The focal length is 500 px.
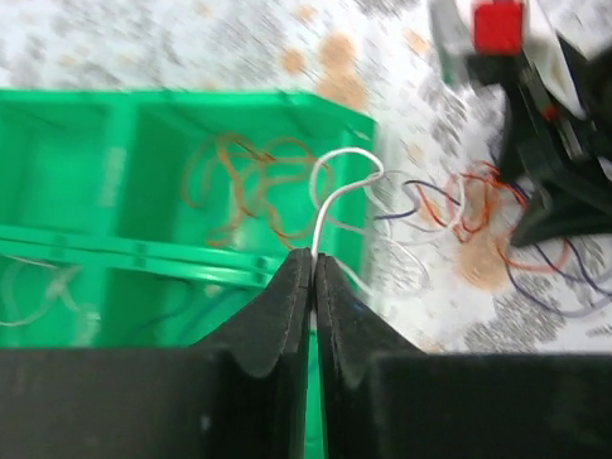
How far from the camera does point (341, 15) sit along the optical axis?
1.351ft

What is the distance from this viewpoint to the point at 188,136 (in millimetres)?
420

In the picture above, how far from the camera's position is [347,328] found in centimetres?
8.8

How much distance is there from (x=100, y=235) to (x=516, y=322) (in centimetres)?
30.2

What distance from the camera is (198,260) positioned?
33.2 centimetres

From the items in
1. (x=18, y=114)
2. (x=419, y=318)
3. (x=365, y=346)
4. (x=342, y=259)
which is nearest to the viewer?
(x=365, y=346)

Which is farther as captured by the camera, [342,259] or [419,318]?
[419,318]

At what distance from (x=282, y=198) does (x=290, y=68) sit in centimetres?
11.4

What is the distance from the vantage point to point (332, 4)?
41.5cm

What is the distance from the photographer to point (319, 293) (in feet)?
0.361

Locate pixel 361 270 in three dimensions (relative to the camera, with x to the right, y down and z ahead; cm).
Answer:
(4.3, 3.1, 38.2)

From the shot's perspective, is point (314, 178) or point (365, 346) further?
point (314, 178)

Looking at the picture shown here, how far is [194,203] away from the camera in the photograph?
42.1 centimetres

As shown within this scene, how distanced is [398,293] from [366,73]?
0.586 feet

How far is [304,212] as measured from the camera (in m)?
0.397

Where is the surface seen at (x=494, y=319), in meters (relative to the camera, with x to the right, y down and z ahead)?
(0.135, 0.064, 0.354)

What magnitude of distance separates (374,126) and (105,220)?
0.675 feet

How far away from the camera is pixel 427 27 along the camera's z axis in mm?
390

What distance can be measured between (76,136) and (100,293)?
190mm

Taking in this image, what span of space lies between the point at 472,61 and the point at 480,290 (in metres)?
0.203

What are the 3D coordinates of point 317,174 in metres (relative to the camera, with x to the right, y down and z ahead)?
(0.009, -0.044, 0.396)

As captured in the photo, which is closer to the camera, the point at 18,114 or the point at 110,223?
the point at 110,223

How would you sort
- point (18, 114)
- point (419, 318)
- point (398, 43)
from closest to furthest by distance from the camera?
point (419, 318) < point (398, 43) < point (18, 114)
